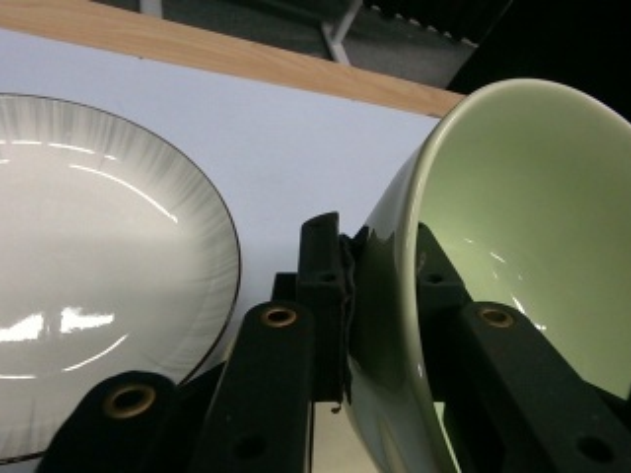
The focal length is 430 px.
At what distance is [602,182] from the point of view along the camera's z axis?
16.2cm

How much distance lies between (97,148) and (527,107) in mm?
220

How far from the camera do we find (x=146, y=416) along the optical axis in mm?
56

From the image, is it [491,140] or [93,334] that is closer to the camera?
[491,140]

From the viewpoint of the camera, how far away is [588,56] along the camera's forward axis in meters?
1.183

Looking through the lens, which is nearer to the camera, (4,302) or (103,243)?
(4,302)

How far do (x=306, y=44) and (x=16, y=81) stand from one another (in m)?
1.586

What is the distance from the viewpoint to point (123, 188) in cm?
24.4

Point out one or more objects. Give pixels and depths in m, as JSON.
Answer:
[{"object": "bowl", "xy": [572, 257], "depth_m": 0.176}, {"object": "plate", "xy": [52, 267], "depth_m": 0.207}]

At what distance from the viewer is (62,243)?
21.5 cm

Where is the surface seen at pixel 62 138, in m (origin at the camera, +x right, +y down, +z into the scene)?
(-0.140, -0.054, 0.237)

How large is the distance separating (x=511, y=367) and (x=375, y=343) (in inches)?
1.13

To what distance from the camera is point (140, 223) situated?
0.776 feet

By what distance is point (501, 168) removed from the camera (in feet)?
0.545

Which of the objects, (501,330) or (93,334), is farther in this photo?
(93,334)

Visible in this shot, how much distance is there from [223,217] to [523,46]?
4.794 feet

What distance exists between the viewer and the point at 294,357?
62mm

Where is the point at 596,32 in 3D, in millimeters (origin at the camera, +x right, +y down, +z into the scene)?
(785, -570, 1175)
